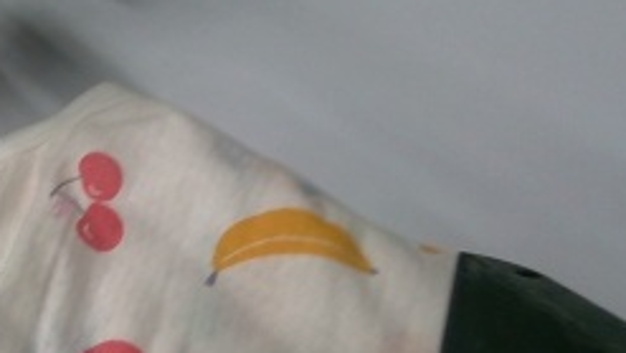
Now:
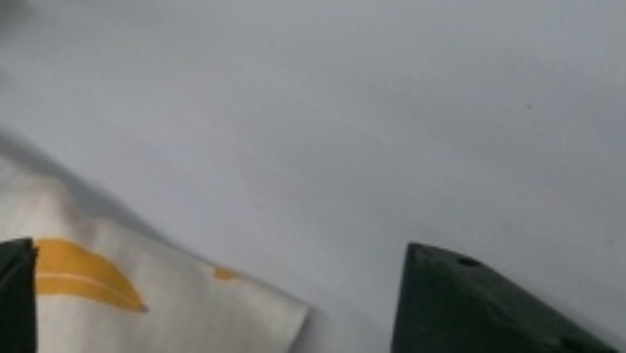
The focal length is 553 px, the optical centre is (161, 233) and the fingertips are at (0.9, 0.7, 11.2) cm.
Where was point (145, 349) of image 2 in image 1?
[378, 303]
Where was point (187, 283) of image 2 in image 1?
[409, 253]
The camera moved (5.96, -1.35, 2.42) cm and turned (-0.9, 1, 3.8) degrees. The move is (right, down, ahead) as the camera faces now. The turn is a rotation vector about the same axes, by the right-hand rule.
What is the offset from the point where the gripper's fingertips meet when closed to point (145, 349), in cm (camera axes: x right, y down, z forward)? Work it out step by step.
In image 1: (378, 303)
Lens distortion: small
Corrected for the turn = (378, 303) rotated by (0.9, -1, -3.8) degrees = (370, 280)
Disparity in x = 370 - 145 = 225 px
Pixels from centre = 370 - 161 = 209 px
Depth = (focal length · move right - pixels from centre · move ahead) / disparity = (553 · 5.96 - 209 · 2.42) / 225 = (3295.88 - 505.78) / 225 = 2790.1 / 225 = 12.4 cm
Right of the camera = (x - centre x) · depth / focal length = (145 - 161) · 12.4 / 553 = -0.4 cm
Down from the camera = (y - centre y) · depth / focal length = (349 - 233) · 12.4 / 553 = 2.6 cm
From the fingertips = (right, down, depth) - fingertips = (-0.4, 2.6, 12.4) - (0.9, 0.7, 11.2) = (-1.3, 1.9, 1.2) cm
Is that point where the fingertips would close? no
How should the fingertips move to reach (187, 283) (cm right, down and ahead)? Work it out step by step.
In image 1: (409, 253)
Lens distortion: small
Corrected for the turn = (409, 253) rotated by (0.9, -1, -3.8) degrees = (398, 228)
Disparity in x = 398 - 187 = 211 px
Pixels from centre = 398 - 161 = 237 px
Depth = (focal length · move right - pixels from centre · move ahead) / disparity = (553 · 5.96 - 237 · 2.42) / 211 = (3295.88 - 573.54) / 211 = 2722.34 / 211 = 12.9 cm
Right of the camera = (x - centre x) · depth / focal length = (187 - 161) · 12.9 / 553 = 0.6 cm
Down from the camera = (y - centre y) · depth / focal length = (283 - 233) · 12.9 / 553 = 1.2 cm
From the fingertips = (right, down, depth) - fingertips = (0.6, 1.2, 12.9) - (0.9, 0.7, 11.2) = (-0.3, 0.5, 1.7) cm
Is that point where the fingertips would close? maybe
